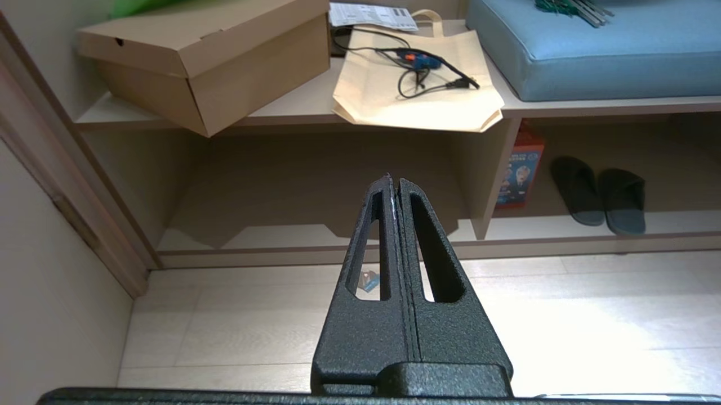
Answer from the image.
From this vantage point, how far off is the point at (36,158)? [inches] No need to be exact. Write numbers in words. Answer: Twenty-five inches
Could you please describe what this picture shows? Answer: A black gripper points towards a low shelf unit holding a cardboard box, a beige bag with a dark cable on it, a blue cushion, a reddish box and a pair of dark slippers, above a pale floor.
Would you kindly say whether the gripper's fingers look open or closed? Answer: The gripper's fingers look closed, with their tips together.
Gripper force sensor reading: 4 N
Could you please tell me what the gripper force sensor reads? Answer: The gripper force sensor reads 4 N.
Could you check which is nearer to the camera, the point at (632,260) or the point at (111,253)? Answer: The point at (111,253)
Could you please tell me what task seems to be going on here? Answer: The gripper seems to be facing a low shelf unit, perhaps about to pick something up, though it isn't clear what.
